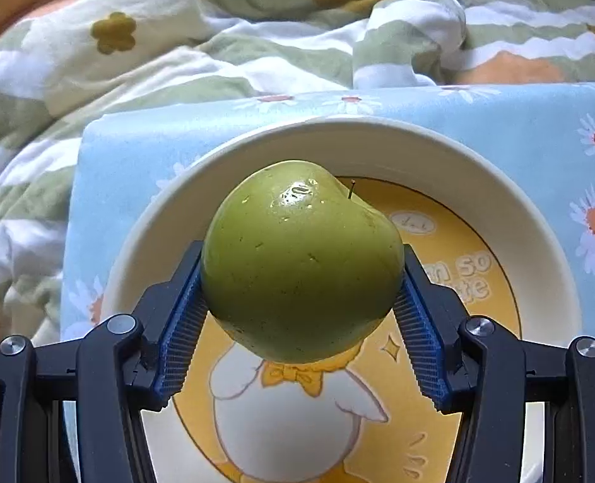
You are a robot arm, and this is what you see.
the green apple @ column 302, row 261 z-depth: 0.09 m
the cream bowl @ column 551, row 270 z distance from camera: 0.15 m
depth of the point at column 558, row 180: 0.21 m
